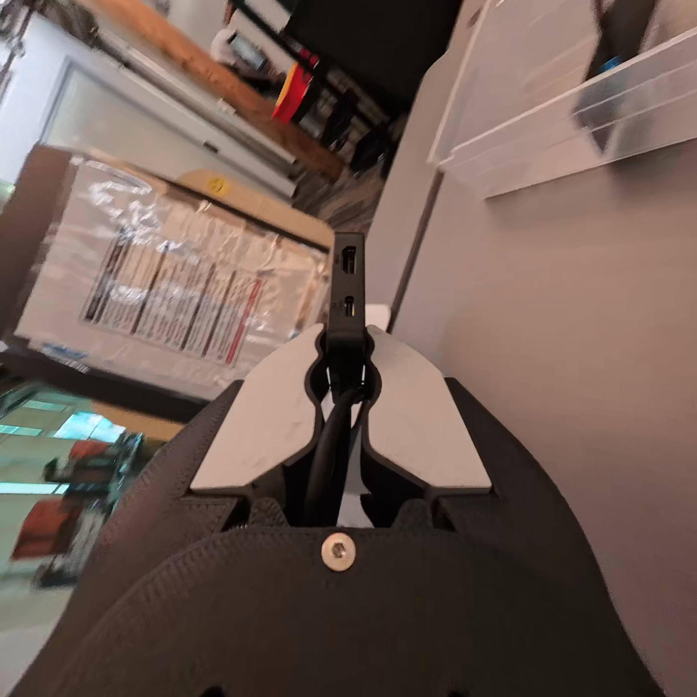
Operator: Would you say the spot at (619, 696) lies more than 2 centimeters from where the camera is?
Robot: yes
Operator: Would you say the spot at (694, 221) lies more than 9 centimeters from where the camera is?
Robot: yes
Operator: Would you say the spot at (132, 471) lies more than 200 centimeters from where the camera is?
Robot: yes
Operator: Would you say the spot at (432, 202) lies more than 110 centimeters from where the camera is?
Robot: no
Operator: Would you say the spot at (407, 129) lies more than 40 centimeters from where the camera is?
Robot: yes
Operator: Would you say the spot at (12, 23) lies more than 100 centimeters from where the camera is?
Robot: yes
